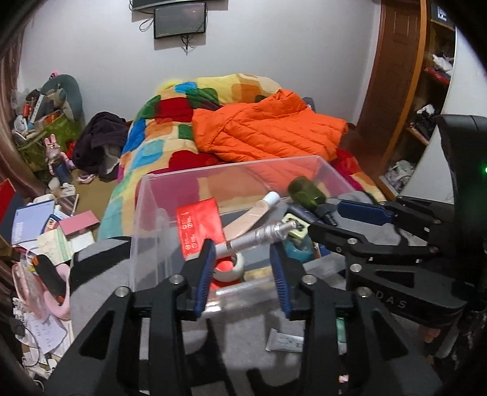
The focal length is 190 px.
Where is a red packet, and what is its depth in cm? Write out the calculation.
Pixel: (199, 225)
Edge pixels: (178, 233), (222, 223)
Size in the image = √((222 - 178)² + (233 - 223)²) = 45 px
True size ≈ 5.5 cm
Depth = focal length × true size / size in the image = 190 × 5.5 / 45 = 23.2 cm
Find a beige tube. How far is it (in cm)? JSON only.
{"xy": [247, 216], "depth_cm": 25.3}
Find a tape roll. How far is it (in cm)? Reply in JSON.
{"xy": [230, 268], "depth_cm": 17.3}
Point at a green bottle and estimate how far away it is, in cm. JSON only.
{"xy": [306, 192], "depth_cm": 26.2}
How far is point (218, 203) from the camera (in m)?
0.266
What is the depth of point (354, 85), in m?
1.678
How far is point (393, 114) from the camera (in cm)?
136.5
